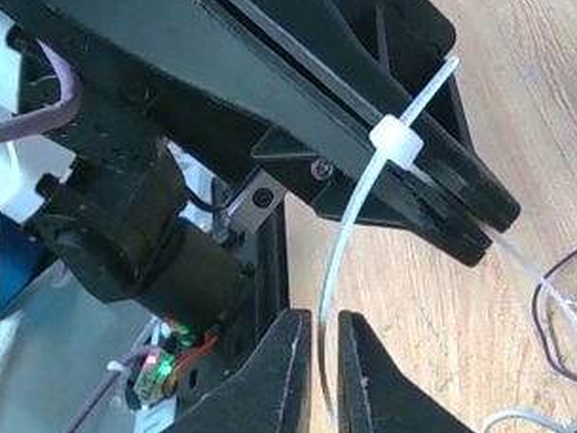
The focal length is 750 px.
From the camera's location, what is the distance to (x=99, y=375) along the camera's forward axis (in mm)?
595

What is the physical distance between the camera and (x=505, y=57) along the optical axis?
47.8 centimetres

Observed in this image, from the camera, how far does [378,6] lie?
18.5 cm

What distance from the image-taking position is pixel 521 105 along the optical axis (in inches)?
17.03

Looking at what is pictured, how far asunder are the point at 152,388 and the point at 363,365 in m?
0.398

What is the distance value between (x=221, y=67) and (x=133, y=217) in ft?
0.986

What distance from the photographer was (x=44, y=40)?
18.6cm

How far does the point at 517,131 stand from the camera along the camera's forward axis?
0.419 metres

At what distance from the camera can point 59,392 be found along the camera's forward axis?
62.9 centimetres

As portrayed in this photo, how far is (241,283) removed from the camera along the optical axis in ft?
1.646

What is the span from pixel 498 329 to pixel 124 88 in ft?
0.709

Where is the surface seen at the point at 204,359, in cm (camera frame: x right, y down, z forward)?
(-5.4, 9.2, 48.2)

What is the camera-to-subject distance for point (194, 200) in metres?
0.563

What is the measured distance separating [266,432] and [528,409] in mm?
242

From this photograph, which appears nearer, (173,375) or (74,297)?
(173,375)

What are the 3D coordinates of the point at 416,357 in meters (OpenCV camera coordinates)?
(0.063, 0.070, 0.363)

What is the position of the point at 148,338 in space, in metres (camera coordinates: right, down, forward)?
(-0.103, 0.092, 0.563)

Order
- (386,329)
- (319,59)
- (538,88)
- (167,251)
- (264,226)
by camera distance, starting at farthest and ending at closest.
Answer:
1. (264,226)
2. (167,251)
3. (538,88)
4. (386,329)
5. (319,59)

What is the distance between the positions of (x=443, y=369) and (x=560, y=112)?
6.33 inches

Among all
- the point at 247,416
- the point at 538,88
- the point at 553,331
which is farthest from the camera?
the point at 538,88

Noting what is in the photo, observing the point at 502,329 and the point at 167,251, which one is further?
the point at 167,251

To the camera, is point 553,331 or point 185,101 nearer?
point 185,101

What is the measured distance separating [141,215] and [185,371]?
111mm
